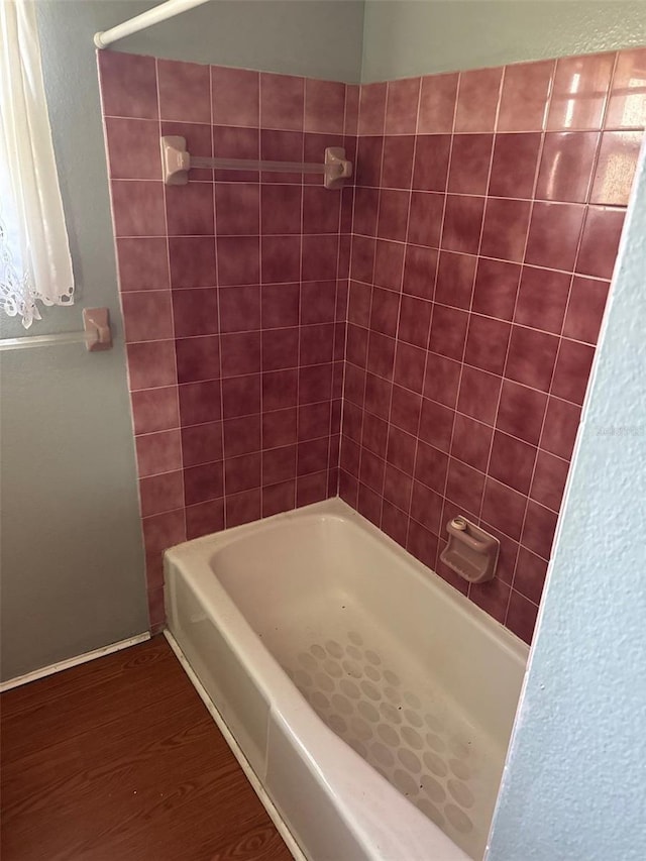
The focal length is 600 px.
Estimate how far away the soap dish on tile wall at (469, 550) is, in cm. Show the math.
Endpoints: (446, 528), (497, 561)
Actual size ≈ 18.2 cm
Size in the image = √((497 − 446)² + (561 − 528)²) = 61 px
Distance = focal length × actual size / size in the image = 600 × 18.2 / 61 = 179.0 cm
